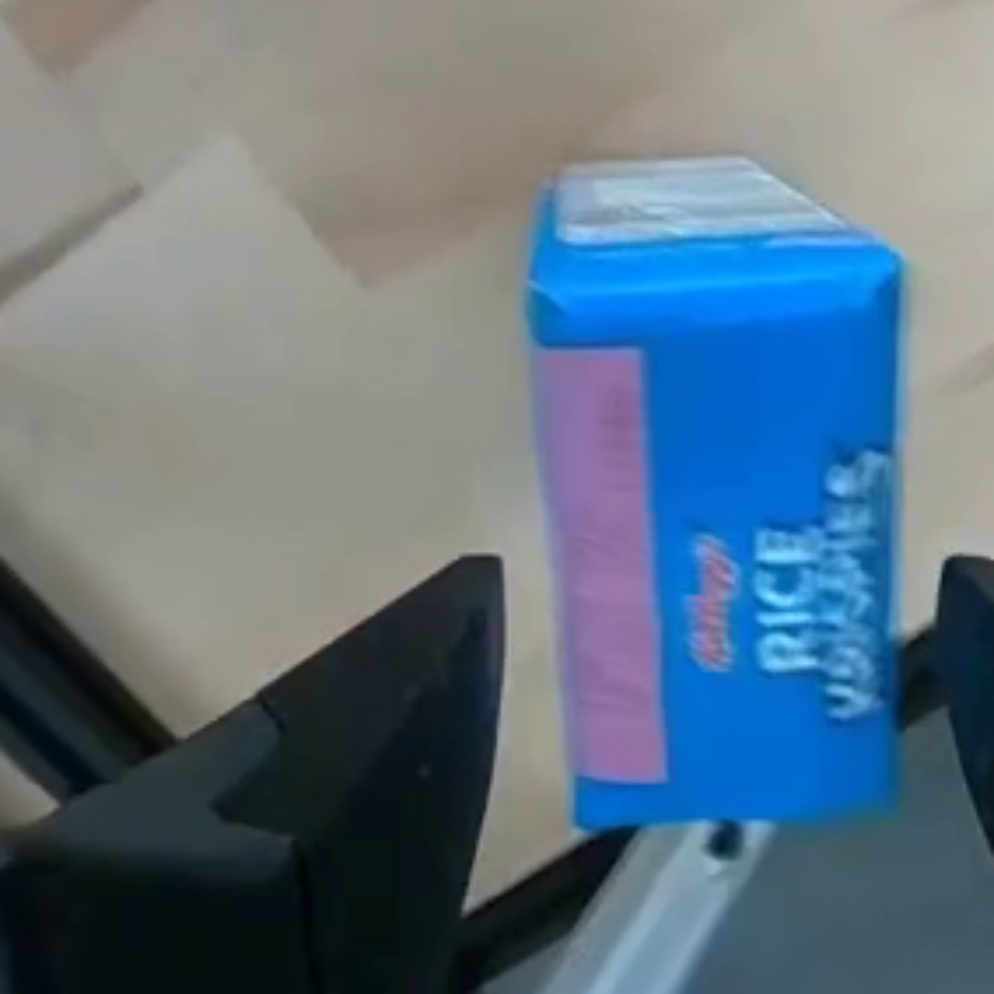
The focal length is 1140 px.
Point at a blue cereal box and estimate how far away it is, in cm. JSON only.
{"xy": [708, 288], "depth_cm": 12.0}
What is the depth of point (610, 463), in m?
0.124
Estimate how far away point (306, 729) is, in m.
0.069
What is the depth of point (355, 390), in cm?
25.1
